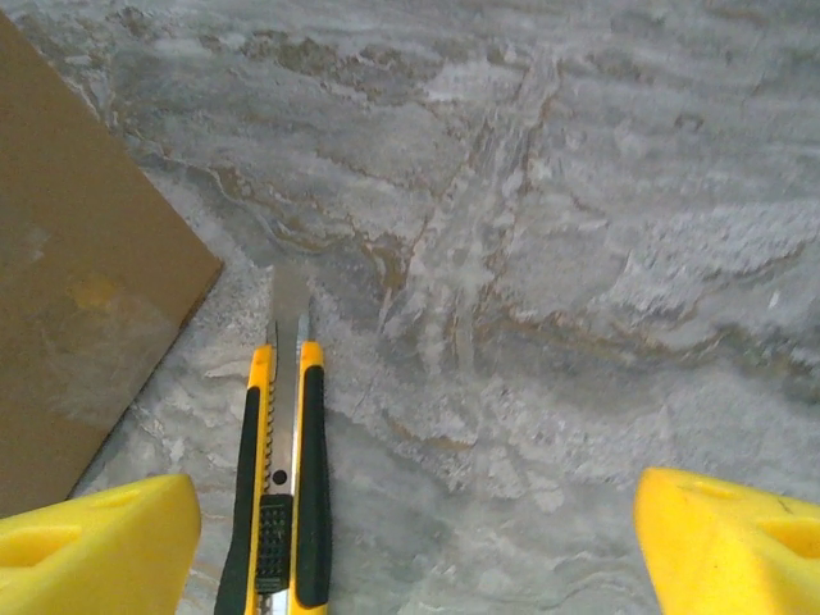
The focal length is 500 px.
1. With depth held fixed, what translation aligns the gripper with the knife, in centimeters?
Slide 4.8 centimetres left and 8.2 centimetres down.
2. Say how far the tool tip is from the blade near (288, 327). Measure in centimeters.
Approximately 14.7 centimetres.
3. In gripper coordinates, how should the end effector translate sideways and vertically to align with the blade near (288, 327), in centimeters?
It's 5.6 centimetres left and 3.2 centimetres down.
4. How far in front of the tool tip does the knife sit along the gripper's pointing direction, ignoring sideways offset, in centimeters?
4.9 centimetres in the pointing direction.
